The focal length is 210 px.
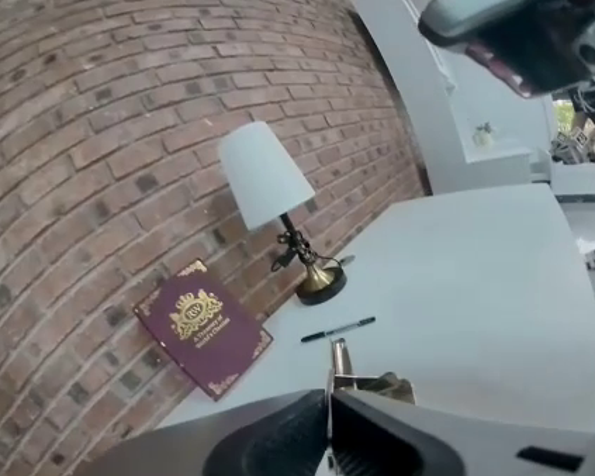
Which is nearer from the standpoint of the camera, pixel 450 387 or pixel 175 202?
pixel 450 387

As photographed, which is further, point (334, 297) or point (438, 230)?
point (438, 230)

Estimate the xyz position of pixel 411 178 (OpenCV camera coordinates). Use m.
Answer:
(0.660, -0.378, 1.160)

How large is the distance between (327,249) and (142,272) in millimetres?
503

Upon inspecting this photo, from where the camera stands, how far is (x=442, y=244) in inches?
16.81

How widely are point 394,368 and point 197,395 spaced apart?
0.397 m

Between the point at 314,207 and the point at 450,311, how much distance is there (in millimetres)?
489

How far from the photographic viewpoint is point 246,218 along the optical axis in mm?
416

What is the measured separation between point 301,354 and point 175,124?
0.548 m

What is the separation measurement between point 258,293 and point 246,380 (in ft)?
0.735

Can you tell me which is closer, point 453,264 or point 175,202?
point 453,264

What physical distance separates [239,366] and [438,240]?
51.9cm

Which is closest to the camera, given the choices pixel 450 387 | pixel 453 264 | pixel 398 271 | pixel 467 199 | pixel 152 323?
pixel 450 387

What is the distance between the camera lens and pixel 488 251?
1.055 feet

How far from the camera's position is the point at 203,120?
0.481 meters

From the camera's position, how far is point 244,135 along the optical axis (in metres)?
0.380

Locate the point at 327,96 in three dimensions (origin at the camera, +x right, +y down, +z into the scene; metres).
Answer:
(0.099, -0.547, 0.764)

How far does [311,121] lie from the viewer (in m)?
0.697

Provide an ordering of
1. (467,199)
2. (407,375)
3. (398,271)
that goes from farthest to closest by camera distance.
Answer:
1. (467,199)
2. (398,271)
3. (407,375)

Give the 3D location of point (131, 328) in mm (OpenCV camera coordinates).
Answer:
(-330, 159, 338)

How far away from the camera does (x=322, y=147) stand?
0.717m

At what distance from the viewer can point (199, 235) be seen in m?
0.451

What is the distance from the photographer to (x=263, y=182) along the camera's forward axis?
15.13 inches
